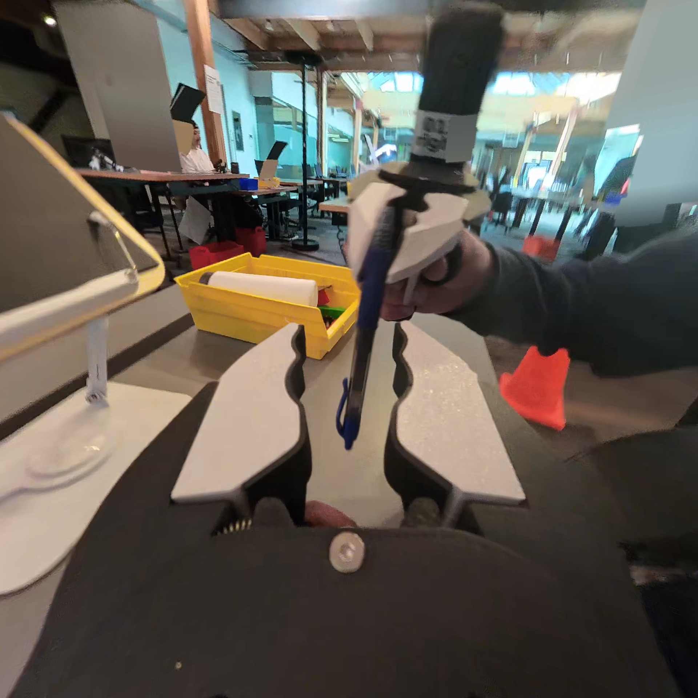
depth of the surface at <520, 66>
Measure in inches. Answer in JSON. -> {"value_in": 189.3}
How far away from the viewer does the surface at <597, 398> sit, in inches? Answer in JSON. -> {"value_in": 62.2}
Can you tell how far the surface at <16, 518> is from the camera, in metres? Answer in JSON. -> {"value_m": 0.262}
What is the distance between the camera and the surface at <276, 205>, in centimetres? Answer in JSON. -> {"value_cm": 409.1}
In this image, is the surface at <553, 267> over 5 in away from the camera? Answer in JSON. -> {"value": true}
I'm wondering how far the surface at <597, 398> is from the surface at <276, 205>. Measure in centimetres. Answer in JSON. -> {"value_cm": 412.1}
